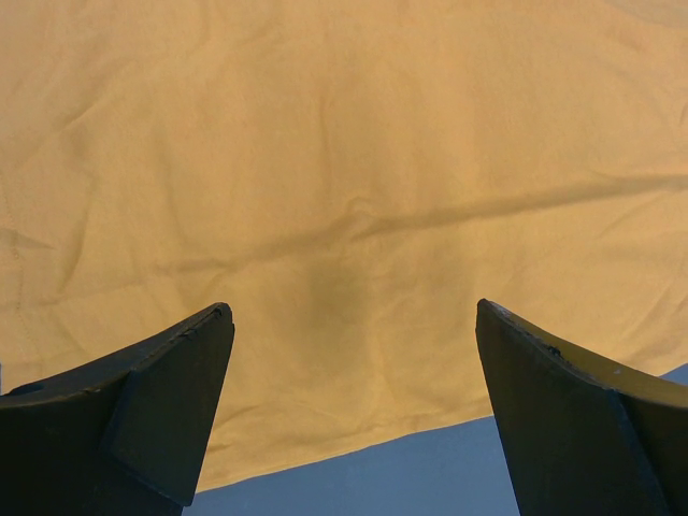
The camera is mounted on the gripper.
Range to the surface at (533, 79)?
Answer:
23.2 cm
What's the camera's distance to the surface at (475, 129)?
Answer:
22.9 cm
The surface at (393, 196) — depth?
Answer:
22.6 cm
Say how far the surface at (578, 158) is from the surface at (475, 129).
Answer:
6.1 cm
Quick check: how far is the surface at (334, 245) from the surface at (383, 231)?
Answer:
2.7 cm
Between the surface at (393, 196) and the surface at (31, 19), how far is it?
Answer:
20.6 cm
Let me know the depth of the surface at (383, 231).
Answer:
22.5 cm
